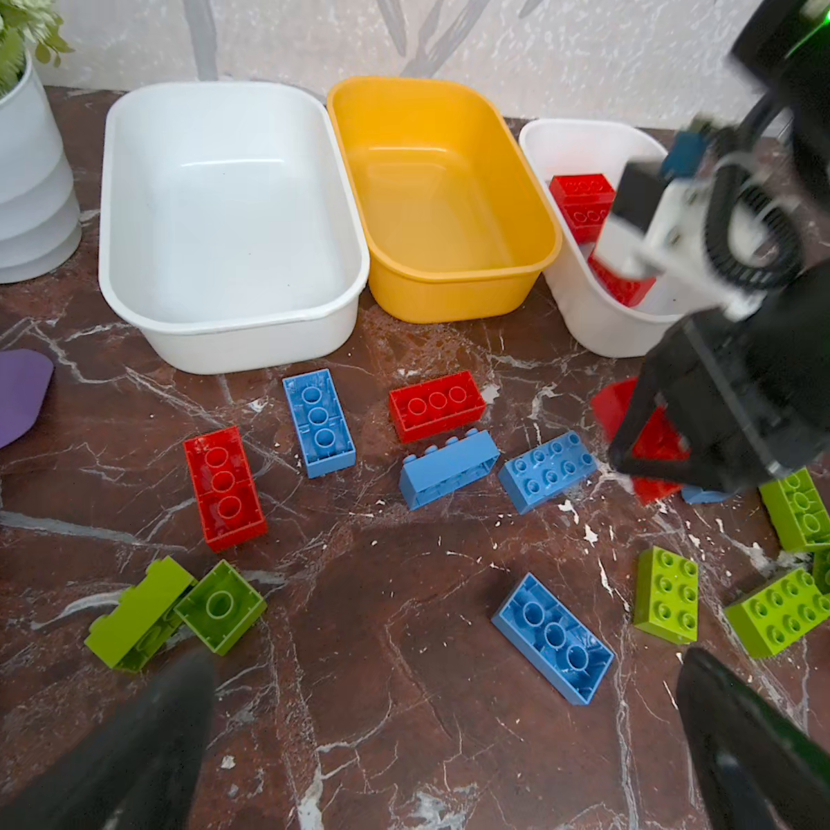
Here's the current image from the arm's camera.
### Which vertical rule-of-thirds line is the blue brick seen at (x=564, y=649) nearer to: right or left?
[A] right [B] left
[A]

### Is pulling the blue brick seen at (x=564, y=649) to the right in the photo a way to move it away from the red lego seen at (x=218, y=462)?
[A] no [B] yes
[B]

